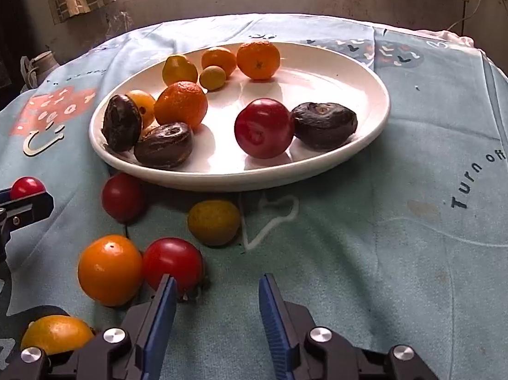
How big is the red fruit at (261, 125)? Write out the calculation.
Physical size: about 3.6 cm
Edge pixels: (244, 108), (285, 150)
Size in the image = sqrt((285 - 244)^2 + (150 - 108)^2) = 59 px
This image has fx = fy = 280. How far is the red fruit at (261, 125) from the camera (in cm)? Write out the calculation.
Depth = focal length * physical size / size in the image = 280 * 3.6 / 59 = 17.1 cm
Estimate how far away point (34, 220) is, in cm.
15.8
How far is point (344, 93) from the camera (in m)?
0.229
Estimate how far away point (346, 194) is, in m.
0.158
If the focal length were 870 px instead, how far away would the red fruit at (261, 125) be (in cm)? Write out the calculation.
Depth = focal length * physical size / size in the image = 870 * 3.6 / 59 = 53.1 cm
